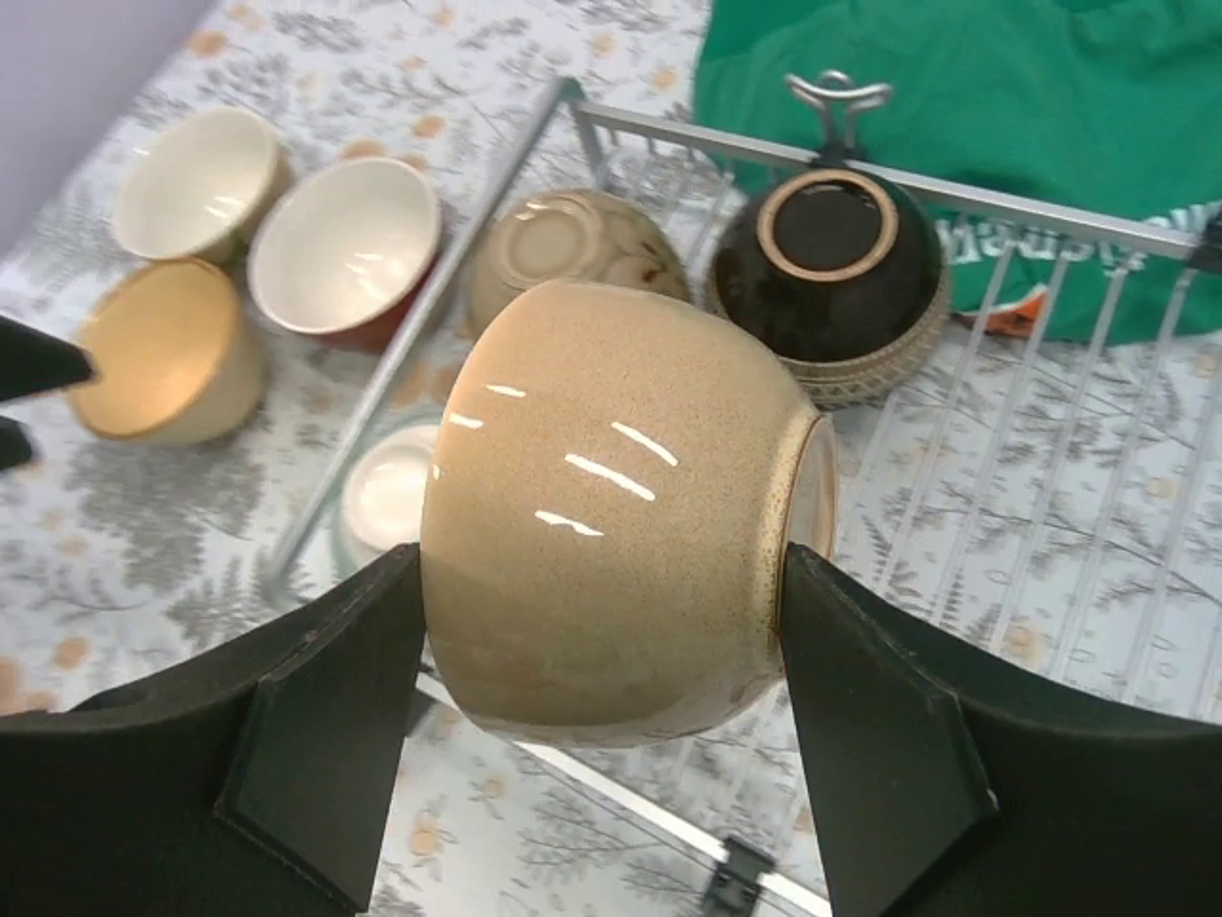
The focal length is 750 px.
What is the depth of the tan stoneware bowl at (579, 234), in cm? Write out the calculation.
True span ≈ 9.0 cm
Edges: (472, 270), (666, 238)
Span in pixels = sqrt((666 - 472)^2 + (270 - 238)^2) = 197 px
Distance from the camera = focal length * true span / span in pixels = 750 * 9.0 / 197 = 34.3 cm
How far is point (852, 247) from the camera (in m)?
0.293
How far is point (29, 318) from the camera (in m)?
0.547
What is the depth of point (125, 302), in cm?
44.2
